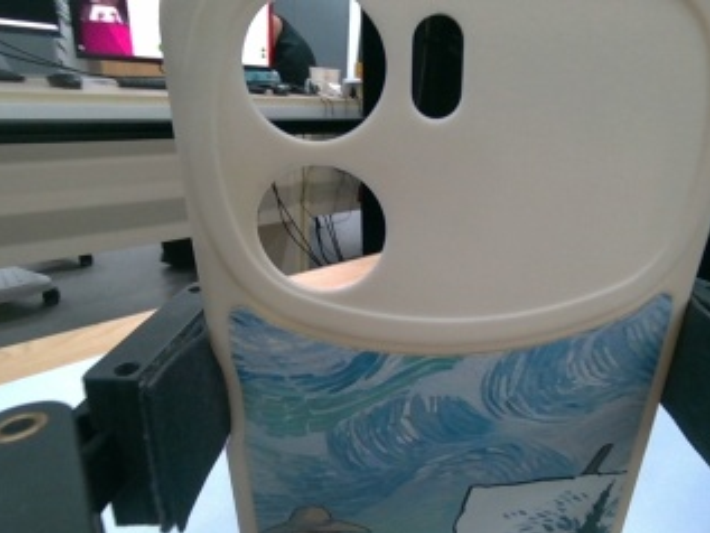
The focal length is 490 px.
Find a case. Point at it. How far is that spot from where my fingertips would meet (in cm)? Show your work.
Where the fingertips would meet: at (439, 300), depth ≈ 11.4 cm
Case: at (460, 281), depth ≈ 6.8 cm
Ahead = object depth - fingertip depth = 6.8 - 11.4 = -4.6 cm
Right of the fingertips ≈ -0.1 cm
Down from the fingertips ≈ -0.6 cm
Distance = sqrt(ahead^2 + right^2 + down^2) = sqrt((-4.6)^2 + (-0.1)^2 + (-0.6)^2) = 4.6 cm
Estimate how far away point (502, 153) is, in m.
0.063
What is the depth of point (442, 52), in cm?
140.3
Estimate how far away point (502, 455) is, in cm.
7.7
